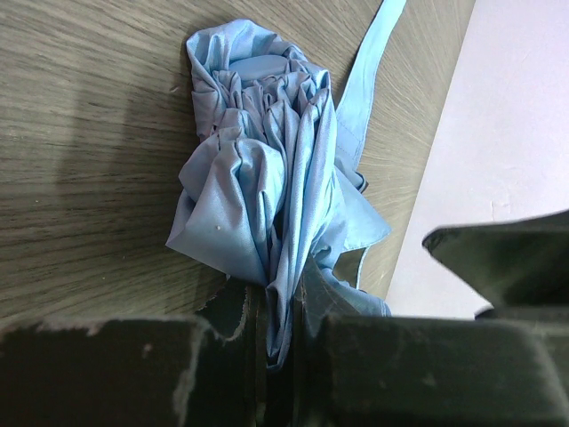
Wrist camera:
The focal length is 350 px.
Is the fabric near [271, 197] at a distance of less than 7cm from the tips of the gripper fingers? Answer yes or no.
Yes
